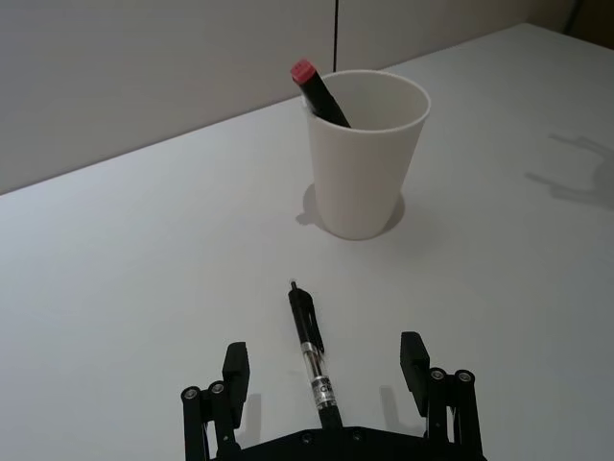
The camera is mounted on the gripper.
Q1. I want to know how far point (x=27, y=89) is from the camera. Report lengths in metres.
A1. 0.331 metres

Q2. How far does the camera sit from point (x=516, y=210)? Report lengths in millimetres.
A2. 356 millimetres

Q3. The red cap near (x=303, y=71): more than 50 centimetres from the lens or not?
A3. no

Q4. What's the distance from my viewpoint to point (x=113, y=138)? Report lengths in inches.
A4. 15.7 inches

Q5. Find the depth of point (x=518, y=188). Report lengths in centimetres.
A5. 37.8 centimetres

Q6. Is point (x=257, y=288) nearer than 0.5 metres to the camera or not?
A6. yes

